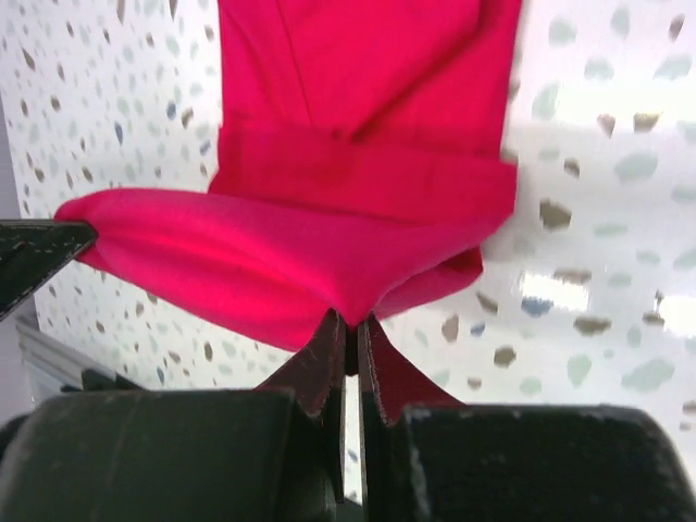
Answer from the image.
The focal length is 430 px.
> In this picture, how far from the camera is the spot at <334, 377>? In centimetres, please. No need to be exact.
9cm.
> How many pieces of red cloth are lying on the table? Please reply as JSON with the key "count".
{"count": 1}
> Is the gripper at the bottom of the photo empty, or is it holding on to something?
It is pinching part of the red fabric.
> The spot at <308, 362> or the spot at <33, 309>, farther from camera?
The spot at <33, 309>.
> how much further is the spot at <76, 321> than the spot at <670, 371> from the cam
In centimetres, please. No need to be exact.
34cm.
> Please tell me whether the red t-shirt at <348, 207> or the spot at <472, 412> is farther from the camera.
The red t-shirt at <348, 207>.
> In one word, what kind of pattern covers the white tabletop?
Speckled
